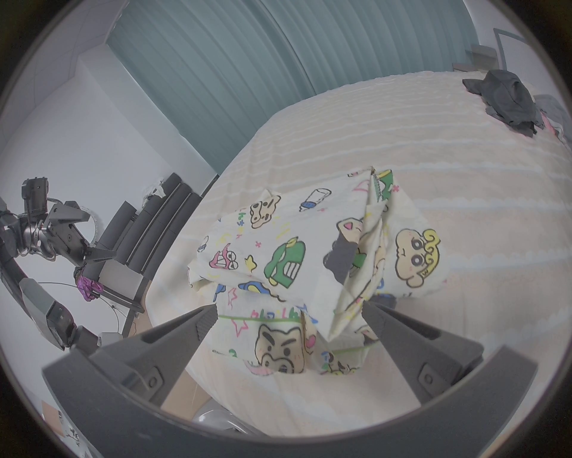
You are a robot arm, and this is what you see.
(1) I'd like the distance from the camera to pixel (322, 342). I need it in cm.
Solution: 9.9
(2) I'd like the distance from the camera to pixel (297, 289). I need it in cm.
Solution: 10.0
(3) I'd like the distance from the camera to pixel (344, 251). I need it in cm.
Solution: 9.7
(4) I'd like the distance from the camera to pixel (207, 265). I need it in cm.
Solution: 19.1
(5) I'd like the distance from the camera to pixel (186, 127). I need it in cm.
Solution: 150.1
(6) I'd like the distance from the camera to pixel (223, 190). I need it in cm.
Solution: 49.8
